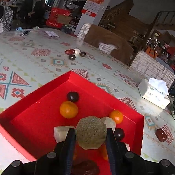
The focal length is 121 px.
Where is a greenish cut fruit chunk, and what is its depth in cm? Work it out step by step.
Position in the image: (91, 132)
Endpoints: (90, 116), (92, 149)
Size in the image = √((92 - 90)² + (149 - 116)²) = 33 px
Actual size ≈ 3.4 cm
Depth = focal length × actual size / size in the image = 121 × 3.4 / 33 = 12.5 cm
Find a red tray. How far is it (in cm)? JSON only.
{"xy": [44, 105], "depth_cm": 23.9}
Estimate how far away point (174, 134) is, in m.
0.370
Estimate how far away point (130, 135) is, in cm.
27.7
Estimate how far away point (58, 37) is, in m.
0.640
